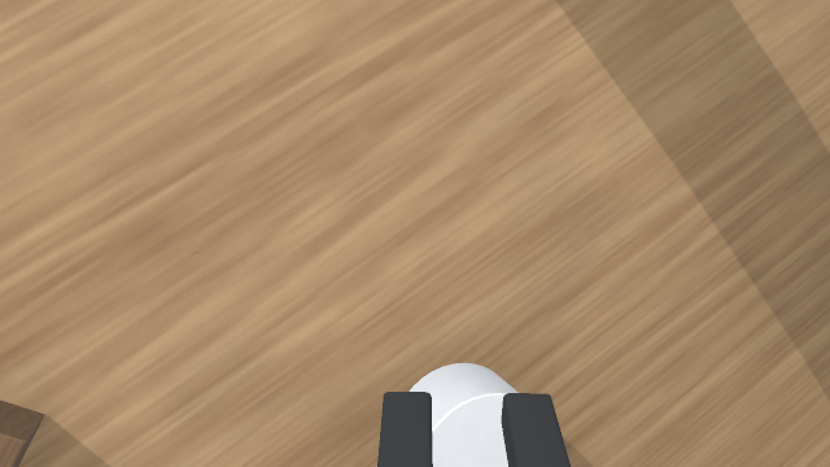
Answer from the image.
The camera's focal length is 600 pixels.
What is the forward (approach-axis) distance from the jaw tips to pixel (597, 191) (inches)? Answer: 6.6
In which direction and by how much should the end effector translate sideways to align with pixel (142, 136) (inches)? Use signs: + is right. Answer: -4.4
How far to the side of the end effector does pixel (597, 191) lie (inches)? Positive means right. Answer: 2.9
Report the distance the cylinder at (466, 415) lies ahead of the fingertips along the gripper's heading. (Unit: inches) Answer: 3.4
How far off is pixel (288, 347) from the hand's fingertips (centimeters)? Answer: 14.2
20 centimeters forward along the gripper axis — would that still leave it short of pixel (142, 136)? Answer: no
